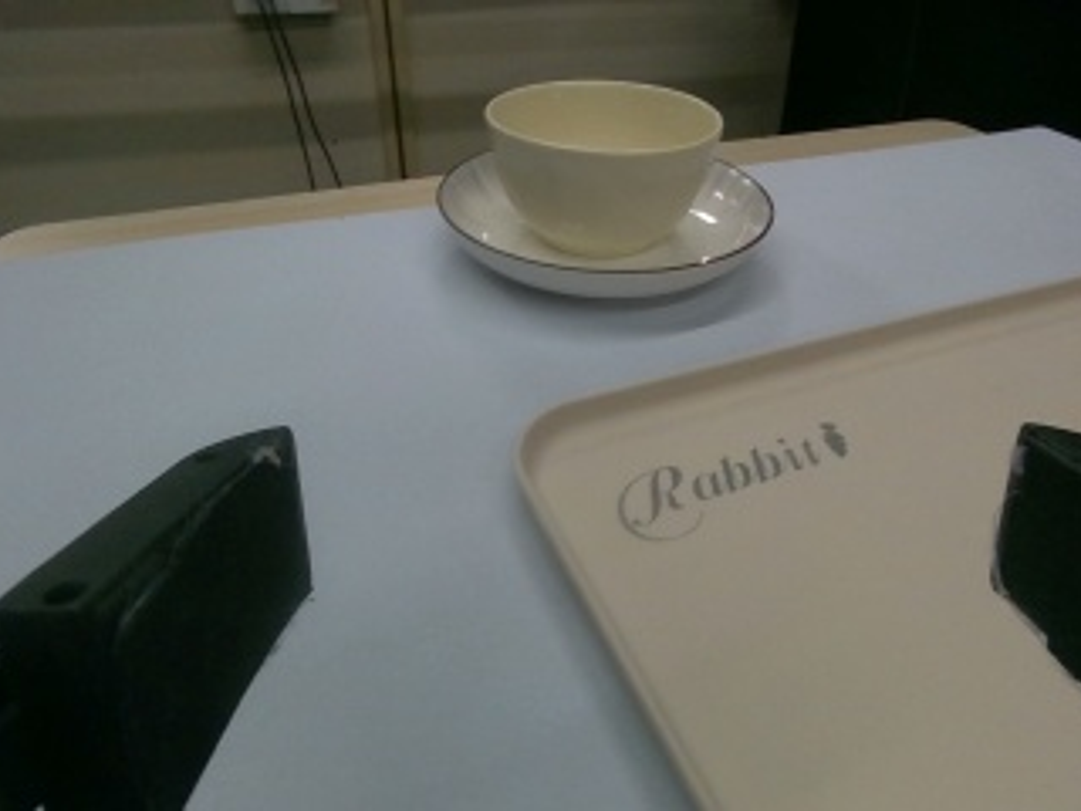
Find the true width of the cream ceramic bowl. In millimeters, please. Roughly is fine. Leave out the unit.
102

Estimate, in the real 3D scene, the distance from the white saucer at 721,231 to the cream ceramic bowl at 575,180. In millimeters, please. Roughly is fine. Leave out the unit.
108

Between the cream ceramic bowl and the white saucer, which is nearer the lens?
cream ceramic bowl

